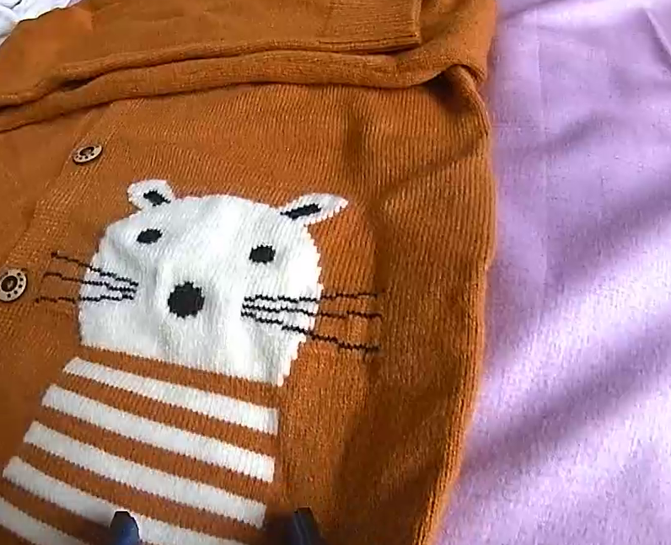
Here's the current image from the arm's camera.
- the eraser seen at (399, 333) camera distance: No eraser in this image
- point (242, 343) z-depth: 0.129 m
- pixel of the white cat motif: (212, 278)
